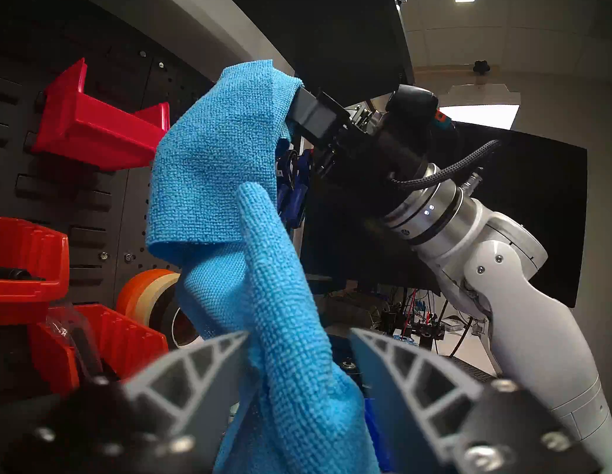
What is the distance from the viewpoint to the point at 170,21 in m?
0.537

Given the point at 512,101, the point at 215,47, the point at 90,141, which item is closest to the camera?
the point at 90,141

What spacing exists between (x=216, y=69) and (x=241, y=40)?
0.152m

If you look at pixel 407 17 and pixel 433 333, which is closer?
pixel 433 333

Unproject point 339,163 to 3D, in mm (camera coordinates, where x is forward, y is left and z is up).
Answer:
(246, -29, 64)

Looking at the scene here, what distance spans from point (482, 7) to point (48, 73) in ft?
7.689

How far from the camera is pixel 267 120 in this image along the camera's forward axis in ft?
0.611

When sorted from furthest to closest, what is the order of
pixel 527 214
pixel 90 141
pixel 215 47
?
1. pixel 215 47
2. pixel 527 214
3. pixel 90 141

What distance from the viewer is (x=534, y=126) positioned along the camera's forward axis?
6.432ft

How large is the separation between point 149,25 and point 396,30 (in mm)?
494

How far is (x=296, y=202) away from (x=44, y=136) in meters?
0.452

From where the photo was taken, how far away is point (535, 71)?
1.960m

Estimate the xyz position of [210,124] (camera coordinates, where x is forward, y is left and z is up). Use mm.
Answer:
(172, 58, 69)

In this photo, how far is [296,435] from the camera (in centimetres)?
9.3

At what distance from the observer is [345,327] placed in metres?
1.091

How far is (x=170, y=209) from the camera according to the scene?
154 millimetres

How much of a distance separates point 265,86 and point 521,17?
2.374 m

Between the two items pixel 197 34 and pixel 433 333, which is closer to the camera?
pixel 197 34

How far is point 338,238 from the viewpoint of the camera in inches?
23.53

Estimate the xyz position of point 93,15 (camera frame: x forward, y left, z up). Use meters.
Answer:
(0.308, 0.285, 0.304)

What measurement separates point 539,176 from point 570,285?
24.1cm

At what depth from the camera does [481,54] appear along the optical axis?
2008 millimetres

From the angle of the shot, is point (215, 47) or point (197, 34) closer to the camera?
point (197, 34)
